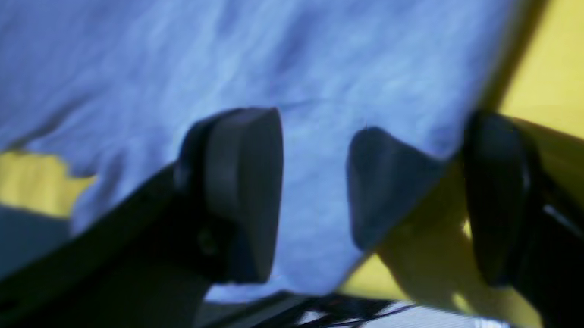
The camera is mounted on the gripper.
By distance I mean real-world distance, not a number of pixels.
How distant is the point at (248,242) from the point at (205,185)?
0.6 inches.
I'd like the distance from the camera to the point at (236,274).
3.8 inches.
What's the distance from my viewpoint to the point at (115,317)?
2.8 inches.
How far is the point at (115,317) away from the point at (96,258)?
0.4 inches.
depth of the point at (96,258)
2.7 inches.
